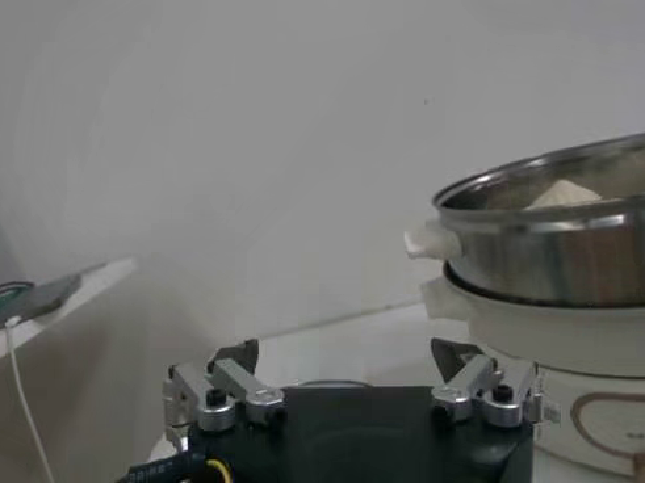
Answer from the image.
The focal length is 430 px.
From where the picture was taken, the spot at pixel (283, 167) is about 0.72 metres away.
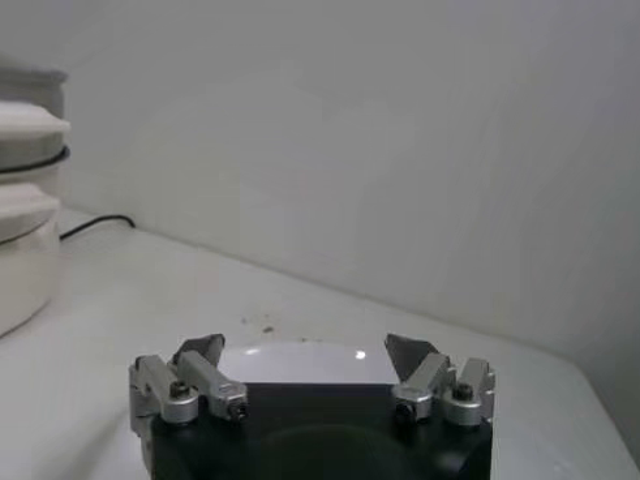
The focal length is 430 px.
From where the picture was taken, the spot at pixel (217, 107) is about 0.57 metres away.
